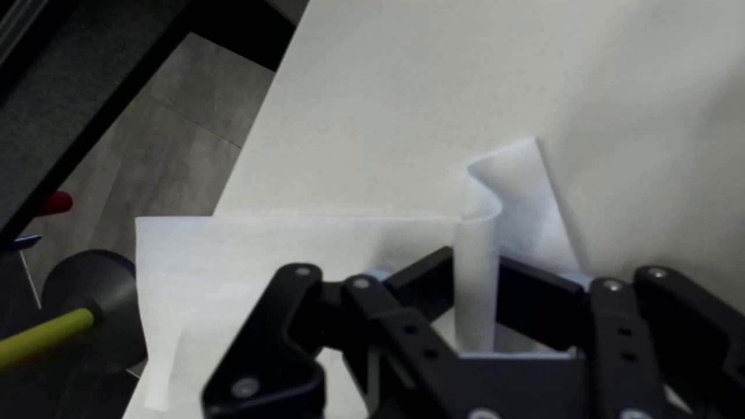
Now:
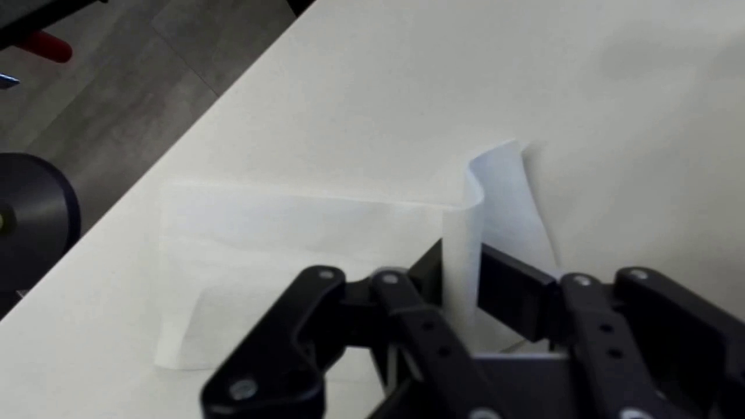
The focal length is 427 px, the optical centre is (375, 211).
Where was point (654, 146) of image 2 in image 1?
[650, 238]
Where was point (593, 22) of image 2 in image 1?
[533, 114]
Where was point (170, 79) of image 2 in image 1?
[185, 142]
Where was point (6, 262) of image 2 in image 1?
[108, 348]
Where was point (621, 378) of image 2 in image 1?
on the gripper
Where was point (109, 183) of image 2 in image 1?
hidden
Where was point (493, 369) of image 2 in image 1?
on the gripper
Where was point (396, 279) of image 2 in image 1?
on the gripper
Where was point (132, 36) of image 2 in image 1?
[139, 113]
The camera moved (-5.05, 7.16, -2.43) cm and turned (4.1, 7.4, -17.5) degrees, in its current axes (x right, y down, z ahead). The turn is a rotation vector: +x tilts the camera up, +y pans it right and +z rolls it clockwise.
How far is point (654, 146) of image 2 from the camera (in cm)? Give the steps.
Same point in image 1: (650, 238)
Lens distortion: small
Corrected for the turn = (650, 238) rotated by (-4.1, -7.4, 17.5) degrees = (558, 335)
Parallax in y = 335 − 146 = 189 px
Pixels from centre = 335 − 211 = 124 px
Depth = (focal length × move down − pixels from centre × move ahead) / parallax = (427 × 7.16 − 124 × (-2.43)) / 189 = (3057.32 − (-301.32)) / 189 = 3358.64 / 189 = 17.8 cm
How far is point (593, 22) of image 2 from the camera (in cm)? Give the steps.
Same point in image 1: (533, 114)
Lens distortion: small
Corrected for the turn = (533, 114) rotated by (-4.1, -7.4, 17.5) degrees = (488, 190)
Parallax in y = 190 − 22 = 168 px
Pixels from centre = 190 − 211 = -21 px
Depth = (focal length × move down − pixels from centre × move ahead) / parallax = (427 × 7.16 − (-21) × (-2.43)) / 168 = (3057.32 − 51.03) / 168 = 3006.29 / 168 = 17.9 cm
